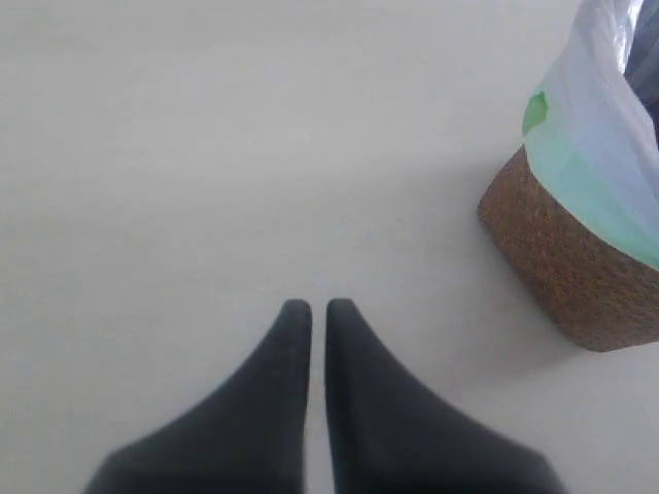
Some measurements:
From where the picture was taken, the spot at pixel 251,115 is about 52 cm away.
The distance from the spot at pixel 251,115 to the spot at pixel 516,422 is 37 cm.
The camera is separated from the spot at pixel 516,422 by 41 cm.
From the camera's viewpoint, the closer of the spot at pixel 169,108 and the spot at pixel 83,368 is the spot at pixel 83,368.
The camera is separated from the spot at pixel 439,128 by 54 cm.
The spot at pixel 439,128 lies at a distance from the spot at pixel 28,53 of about 43 cm.
